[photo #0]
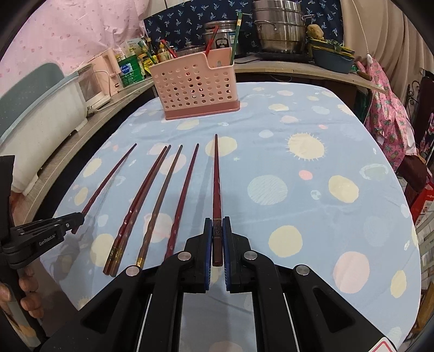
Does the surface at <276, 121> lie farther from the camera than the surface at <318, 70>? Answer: No
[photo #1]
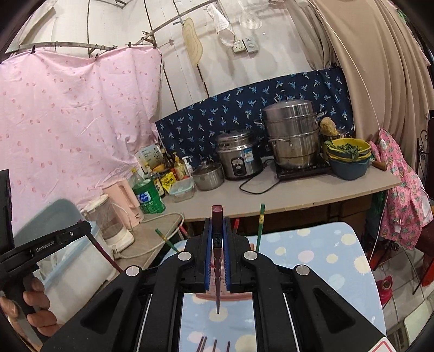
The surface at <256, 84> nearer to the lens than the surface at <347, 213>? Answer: No
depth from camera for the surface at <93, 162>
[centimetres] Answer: 69.7 cm
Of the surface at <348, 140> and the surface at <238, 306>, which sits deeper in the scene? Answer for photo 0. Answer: The surface at <348, 140>
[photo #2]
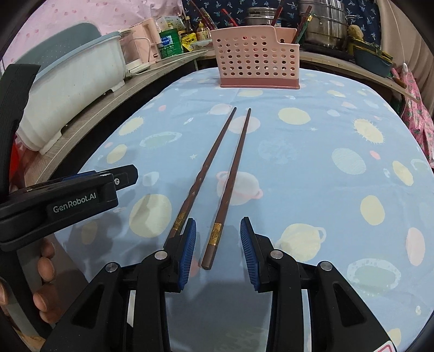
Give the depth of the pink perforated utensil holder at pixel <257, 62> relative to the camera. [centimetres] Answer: 28.1 cm
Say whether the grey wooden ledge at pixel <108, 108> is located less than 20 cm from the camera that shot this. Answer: No
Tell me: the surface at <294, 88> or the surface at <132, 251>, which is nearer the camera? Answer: The surface at <132, 251>
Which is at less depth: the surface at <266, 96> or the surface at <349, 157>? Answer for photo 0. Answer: The surface at <349, 157>
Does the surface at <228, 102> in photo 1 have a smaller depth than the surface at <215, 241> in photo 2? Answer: No
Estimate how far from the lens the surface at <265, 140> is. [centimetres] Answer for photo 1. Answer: 109.3 cm
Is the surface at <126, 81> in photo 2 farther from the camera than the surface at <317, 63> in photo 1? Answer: No
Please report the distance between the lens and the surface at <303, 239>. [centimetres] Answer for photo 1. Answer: 45.9 cm
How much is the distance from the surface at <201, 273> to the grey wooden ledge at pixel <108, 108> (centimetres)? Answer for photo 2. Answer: 36.9 cm
